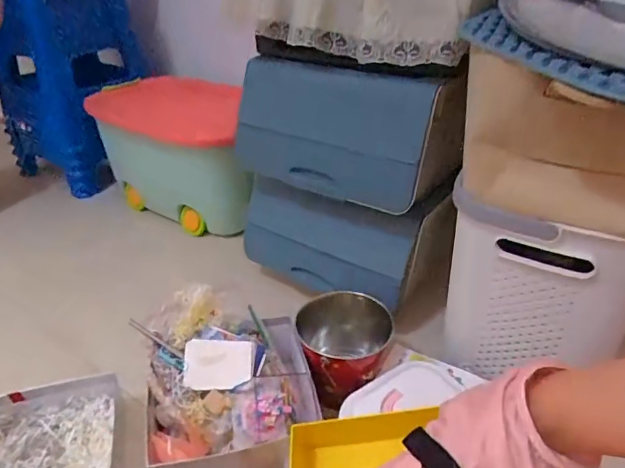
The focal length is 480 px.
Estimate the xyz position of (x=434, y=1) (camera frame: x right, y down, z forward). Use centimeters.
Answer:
(19.3, -36.7, 75.3)

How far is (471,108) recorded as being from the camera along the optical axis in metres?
0.578

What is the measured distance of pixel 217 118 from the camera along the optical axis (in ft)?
3.927

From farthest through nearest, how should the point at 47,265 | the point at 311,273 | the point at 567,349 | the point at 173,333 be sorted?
1. the point at 47,265
2. the point at 311,273
3. the point at 173,333
4. the point at 567,349

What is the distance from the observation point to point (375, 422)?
0.563 m

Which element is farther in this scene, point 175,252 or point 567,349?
point 175,252

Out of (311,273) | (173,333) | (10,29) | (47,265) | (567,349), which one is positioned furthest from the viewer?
(47,265)

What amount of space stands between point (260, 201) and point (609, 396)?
69.3 centimetres

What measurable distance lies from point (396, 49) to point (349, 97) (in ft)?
0.351

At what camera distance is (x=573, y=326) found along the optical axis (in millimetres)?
632

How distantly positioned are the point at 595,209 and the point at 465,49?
27.6 cm

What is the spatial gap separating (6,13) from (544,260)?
138.4 centimetres

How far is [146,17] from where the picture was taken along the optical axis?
1.428m

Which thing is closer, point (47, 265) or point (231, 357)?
point (231, 357)

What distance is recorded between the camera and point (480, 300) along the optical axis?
69.6cm

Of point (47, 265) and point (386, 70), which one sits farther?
point (47, 265)

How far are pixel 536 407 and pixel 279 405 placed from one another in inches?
15.20

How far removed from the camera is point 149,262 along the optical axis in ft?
4.837

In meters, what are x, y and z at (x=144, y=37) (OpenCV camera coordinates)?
(-0.525, -0.613, 1.483)

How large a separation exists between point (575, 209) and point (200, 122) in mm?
914

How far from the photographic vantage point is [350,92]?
78.2 centimetres

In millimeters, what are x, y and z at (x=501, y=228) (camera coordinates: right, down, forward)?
(243, -7, 612)

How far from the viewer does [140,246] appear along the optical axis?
1.447m
